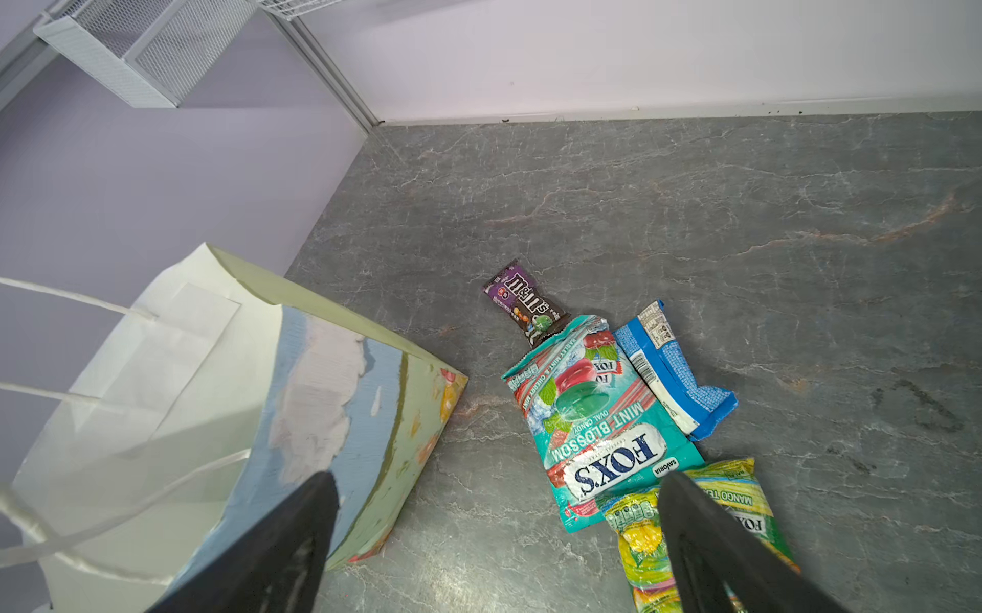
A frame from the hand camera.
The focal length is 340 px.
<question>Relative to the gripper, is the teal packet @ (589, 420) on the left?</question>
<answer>Nope.</answer>
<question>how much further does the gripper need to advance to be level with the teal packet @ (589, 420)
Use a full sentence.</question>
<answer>Ignoring sideways offset, the teal packet @ (589, 420) is ahead of the fingertips along the gripper's axis by 184 millimeters.</answer>
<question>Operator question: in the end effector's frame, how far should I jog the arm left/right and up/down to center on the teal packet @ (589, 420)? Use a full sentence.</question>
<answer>The sideways and vertical offset from the gripper's axis to the teal packet @ (589, 420) is 91 millimeters right and 157 millimeters down.</answer>
